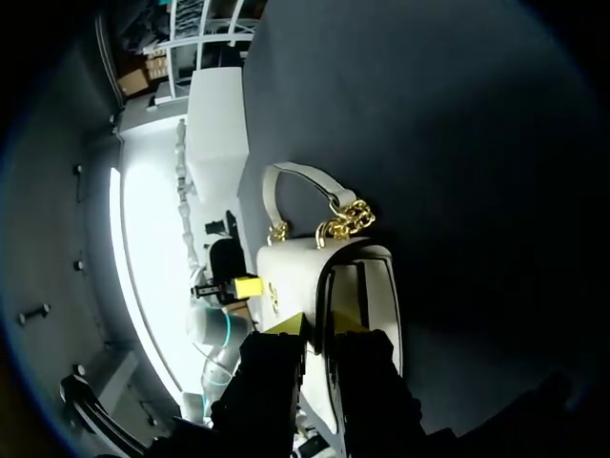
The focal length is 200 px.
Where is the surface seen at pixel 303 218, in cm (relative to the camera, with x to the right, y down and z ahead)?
(-1.3, -2.0, 21.3)

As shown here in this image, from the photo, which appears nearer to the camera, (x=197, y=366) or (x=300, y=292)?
(x=300, y=292)

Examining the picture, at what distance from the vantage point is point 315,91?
0.145 meters

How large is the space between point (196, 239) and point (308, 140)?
2635 millimetres

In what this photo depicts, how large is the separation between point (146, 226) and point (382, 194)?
305.1cm

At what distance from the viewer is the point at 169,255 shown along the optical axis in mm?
2178

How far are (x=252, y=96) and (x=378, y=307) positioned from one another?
0.434 meters

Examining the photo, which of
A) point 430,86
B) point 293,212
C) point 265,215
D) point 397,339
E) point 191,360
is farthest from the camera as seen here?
point 191,360

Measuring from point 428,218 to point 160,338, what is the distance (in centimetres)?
327.9

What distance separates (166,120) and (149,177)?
38.84 inches

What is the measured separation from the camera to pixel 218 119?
0.372m

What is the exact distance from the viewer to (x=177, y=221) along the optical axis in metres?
2.263

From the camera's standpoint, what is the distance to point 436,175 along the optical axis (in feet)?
0.257

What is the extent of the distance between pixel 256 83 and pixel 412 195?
1.218ft

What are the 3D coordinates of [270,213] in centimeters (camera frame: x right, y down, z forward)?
(-6.4, -3.3, 28.1)

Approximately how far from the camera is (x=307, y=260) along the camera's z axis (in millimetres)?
118

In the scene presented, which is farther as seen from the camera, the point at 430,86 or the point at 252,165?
the point at 252,165

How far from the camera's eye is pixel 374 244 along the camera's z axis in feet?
0.365

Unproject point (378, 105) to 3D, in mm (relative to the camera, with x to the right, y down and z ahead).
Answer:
(37, -76, 95)

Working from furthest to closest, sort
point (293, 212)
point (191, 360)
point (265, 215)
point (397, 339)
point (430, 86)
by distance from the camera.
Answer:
point (191, 360) > point (265, 215) > point (293, 212) > point (397, 339) > point (430, 86)

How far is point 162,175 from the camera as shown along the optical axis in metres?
2.164

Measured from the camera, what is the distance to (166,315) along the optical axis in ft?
6.727
